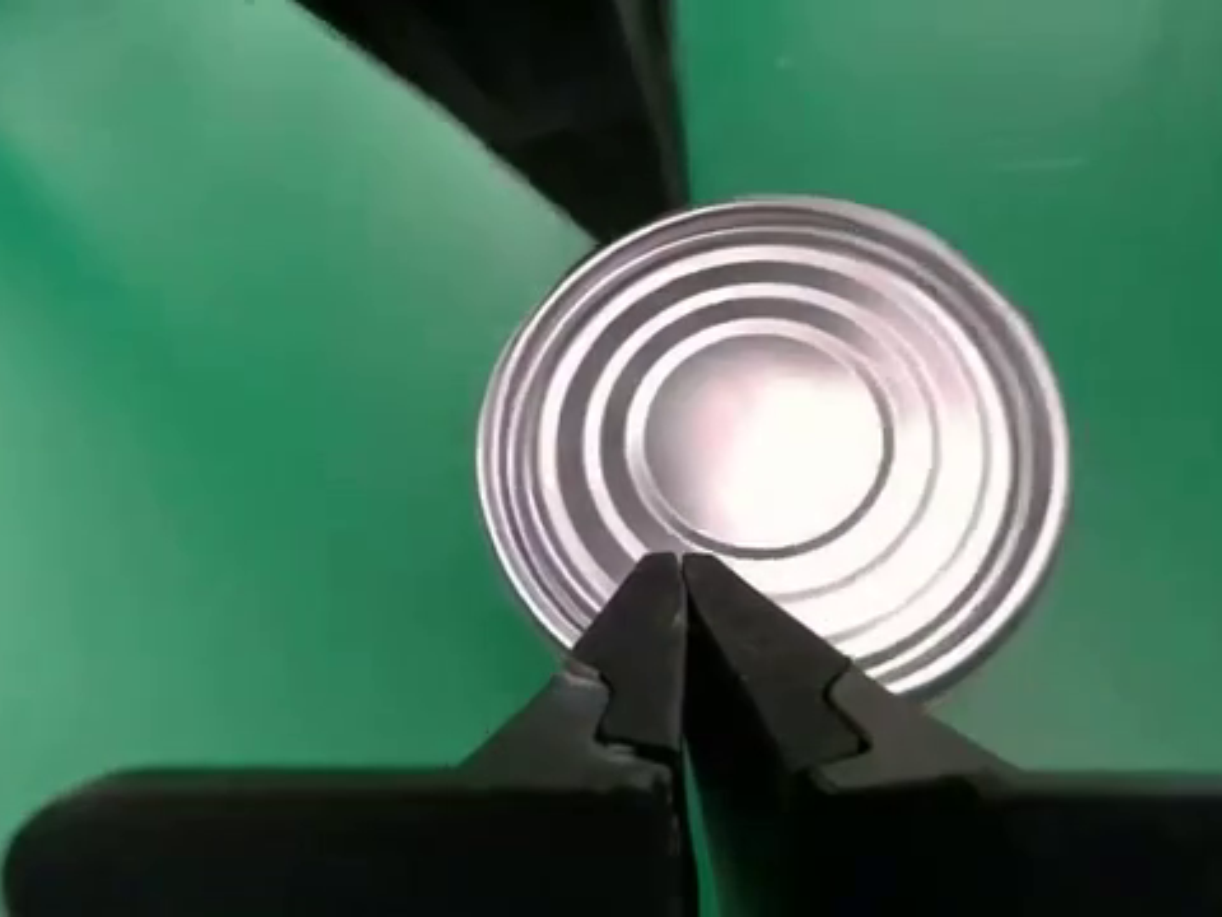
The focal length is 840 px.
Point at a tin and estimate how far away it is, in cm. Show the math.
Pixel: (772, 406)
Endpoints: (486, 393), (1068, 473)
Span in pixels = √((1068 − 486)² + (473 − 393)²) = 587 px
Actual span ≈ 8.0 cm
Depth = focal length × actual span ÷ span in pixels = 840 × 8.0 ÷ 587 = 11.4 cm
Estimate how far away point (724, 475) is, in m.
0.114
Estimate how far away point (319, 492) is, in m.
0.161
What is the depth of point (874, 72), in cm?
19.2
